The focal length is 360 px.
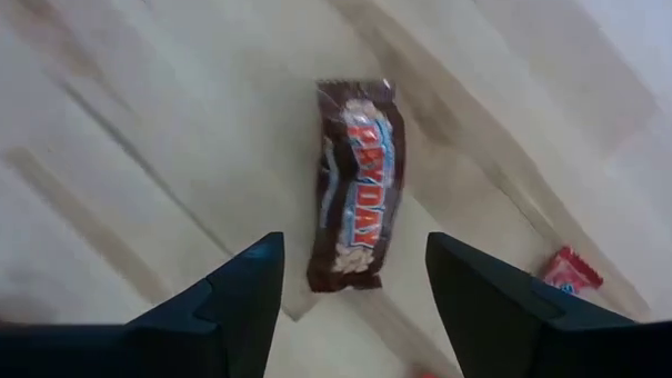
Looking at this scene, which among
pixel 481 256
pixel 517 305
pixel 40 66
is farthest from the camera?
pixel 40 66

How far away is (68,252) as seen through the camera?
0.169m

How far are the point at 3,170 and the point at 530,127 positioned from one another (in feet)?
0.847

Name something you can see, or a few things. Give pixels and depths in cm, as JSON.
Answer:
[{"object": "brown PayDay bar", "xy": [358, 183], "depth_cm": 15.4}]

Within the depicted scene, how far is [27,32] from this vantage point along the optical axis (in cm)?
16.4

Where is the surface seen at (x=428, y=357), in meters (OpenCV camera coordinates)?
(0.048, 0.088, 0.187)

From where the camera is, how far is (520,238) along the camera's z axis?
189 millimetres

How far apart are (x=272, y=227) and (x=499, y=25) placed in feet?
0.501

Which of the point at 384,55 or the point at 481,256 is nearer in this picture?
the point at 481,256

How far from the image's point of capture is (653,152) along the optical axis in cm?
19.3

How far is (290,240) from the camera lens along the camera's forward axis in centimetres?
17.8

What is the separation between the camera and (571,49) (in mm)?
187

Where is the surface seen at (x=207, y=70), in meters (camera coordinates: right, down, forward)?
(-0.062, -0.056, 0.171)

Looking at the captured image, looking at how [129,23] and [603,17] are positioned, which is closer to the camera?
[129,23]

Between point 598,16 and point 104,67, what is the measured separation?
247 millimetres

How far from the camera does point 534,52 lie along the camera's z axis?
0.608ft

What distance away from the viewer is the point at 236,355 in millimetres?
63

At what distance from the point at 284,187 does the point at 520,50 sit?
138 mm
